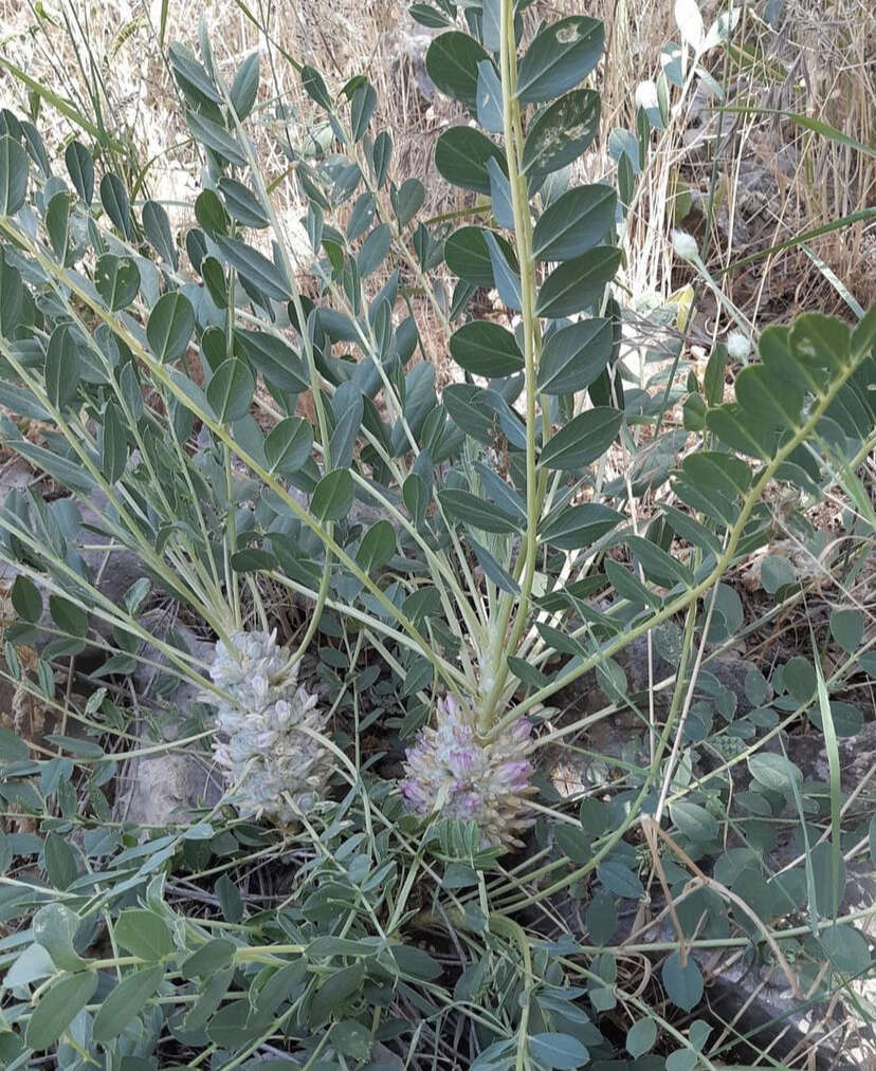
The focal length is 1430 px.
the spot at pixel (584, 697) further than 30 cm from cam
yes
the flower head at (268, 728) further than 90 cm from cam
no
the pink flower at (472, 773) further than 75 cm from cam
no
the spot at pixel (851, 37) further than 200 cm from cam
no
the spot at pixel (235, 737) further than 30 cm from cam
yes
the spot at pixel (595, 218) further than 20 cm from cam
yes
